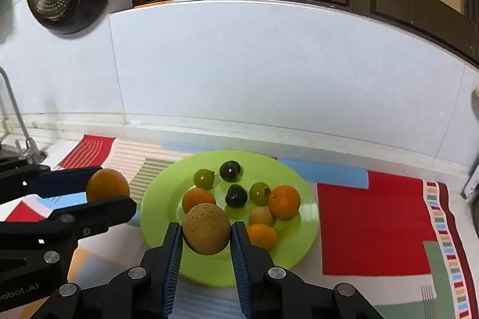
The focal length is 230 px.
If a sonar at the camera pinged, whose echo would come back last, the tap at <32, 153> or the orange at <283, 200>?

The tap.

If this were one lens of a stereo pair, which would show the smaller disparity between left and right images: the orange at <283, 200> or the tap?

The tap.

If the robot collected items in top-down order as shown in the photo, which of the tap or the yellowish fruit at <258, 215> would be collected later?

The yellowish fruit.

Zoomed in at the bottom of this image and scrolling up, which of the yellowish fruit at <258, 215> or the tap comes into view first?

The yellowish fruit.

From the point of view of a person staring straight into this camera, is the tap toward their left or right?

Right.

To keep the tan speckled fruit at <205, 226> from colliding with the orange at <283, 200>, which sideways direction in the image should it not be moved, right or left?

Right.

